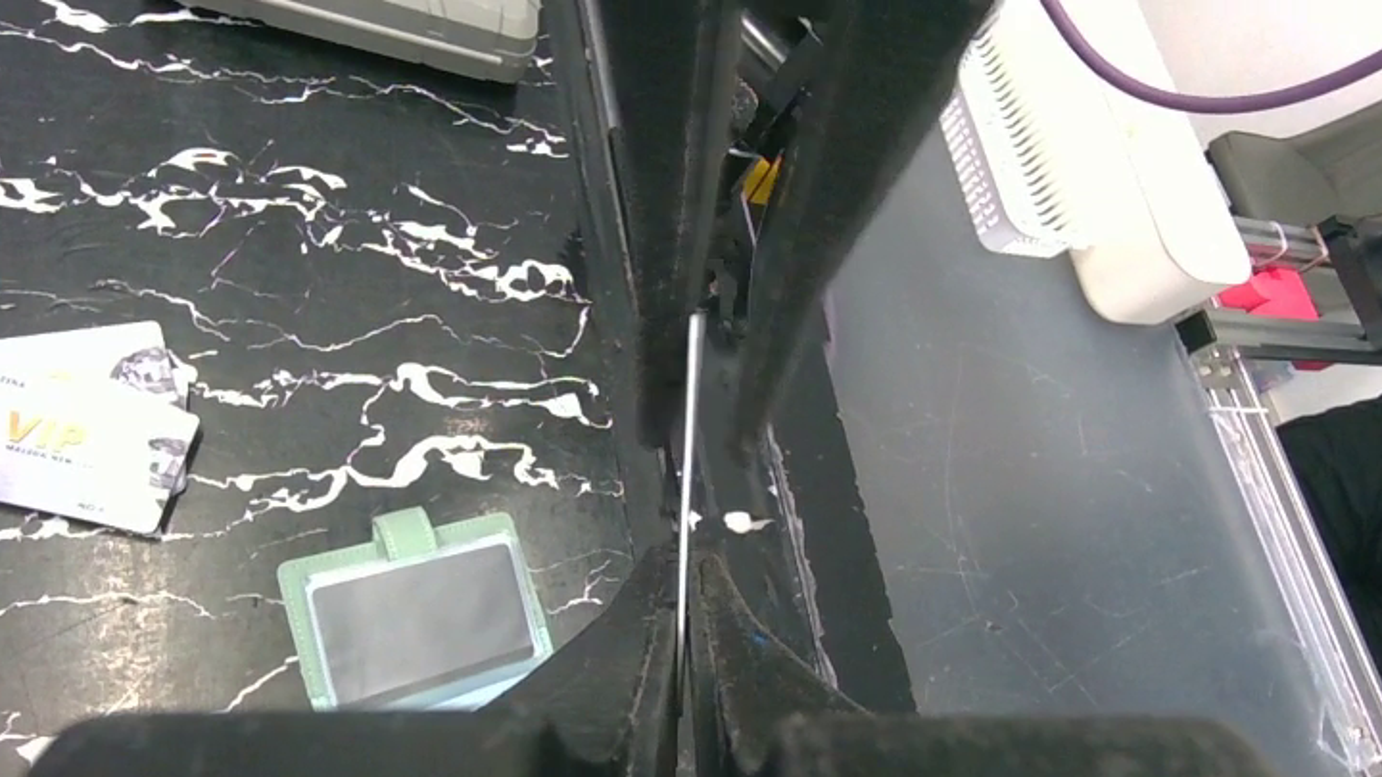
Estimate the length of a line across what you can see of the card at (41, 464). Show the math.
True size ≈ 5.3 cm
Edges: (32, 510), (60, 382)
Size in the image = √((60 − 32)² + (510 − 382)²) = 131 px
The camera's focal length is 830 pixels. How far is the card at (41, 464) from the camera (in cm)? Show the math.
Depth = focal length × true size / size in the image = 830 × 5.3 / 131 = 33.6 cm
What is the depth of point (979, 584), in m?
0.518
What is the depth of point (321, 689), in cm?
34.2
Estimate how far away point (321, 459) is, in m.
0.377
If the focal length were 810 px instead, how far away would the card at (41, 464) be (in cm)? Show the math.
Depth = focal length × true size / size in the image = 810 × 5.3 / 131 = 32.8 cm
